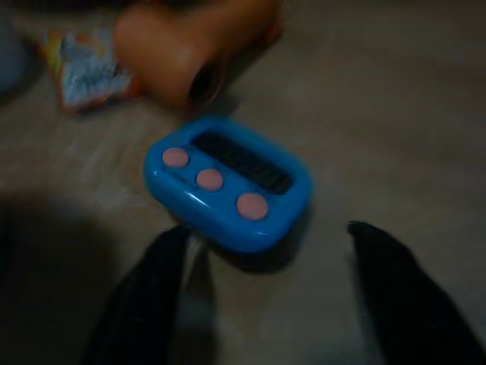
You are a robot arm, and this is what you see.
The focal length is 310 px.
snack packet (x, y) - (80, 65)
blue timer (x, y) - (228, 182)
